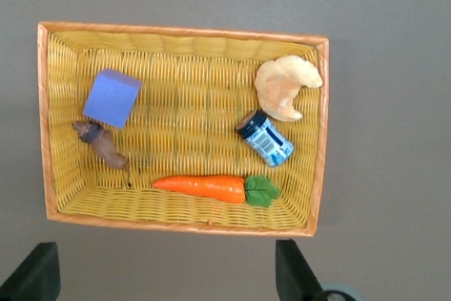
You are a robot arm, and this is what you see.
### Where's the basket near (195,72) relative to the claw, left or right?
right

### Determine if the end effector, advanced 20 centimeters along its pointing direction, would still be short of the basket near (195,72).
yes

